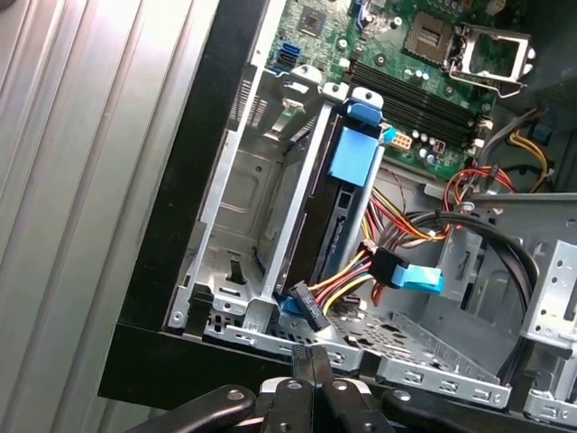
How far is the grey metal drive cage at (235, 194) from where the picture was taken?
32.7 cm

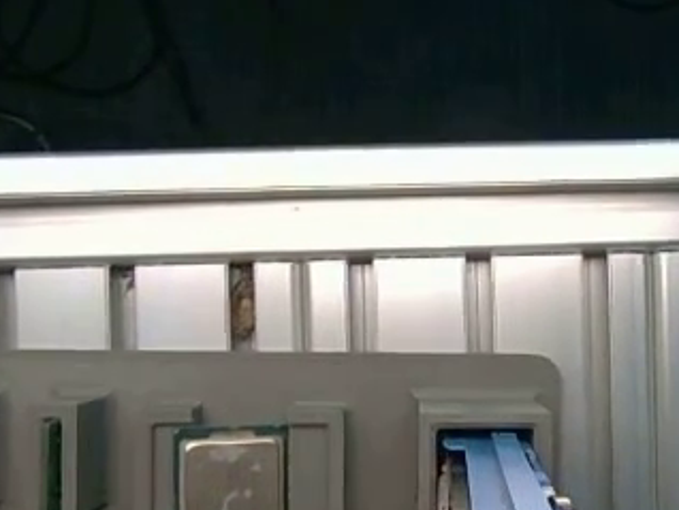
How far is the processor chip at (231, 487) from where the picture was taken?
27.0 cm

